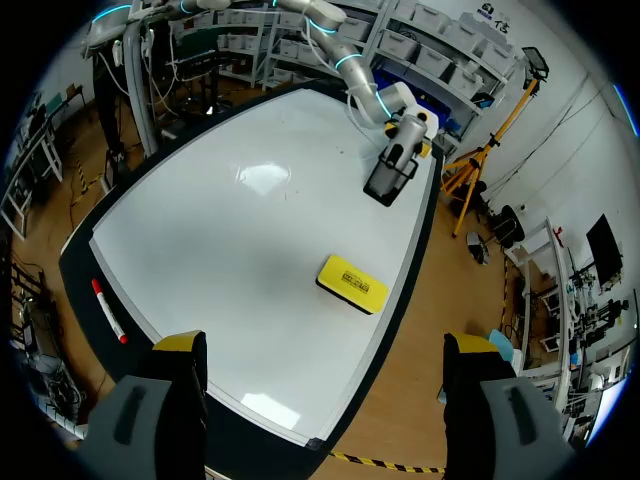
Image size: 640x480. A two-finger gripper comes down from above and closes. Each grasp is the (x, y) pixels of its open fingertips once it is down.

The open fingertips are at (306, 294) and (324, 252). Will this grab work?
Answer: No

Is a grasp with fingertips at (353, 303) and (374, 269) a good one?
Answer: No

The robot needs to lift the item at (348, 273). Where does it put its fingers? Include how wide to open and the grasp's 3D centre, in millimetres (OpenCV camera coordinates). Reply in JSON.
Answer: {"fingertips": [[324, 303], [344, 256]], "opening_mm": 89, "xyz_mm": [16, 54, 332]}

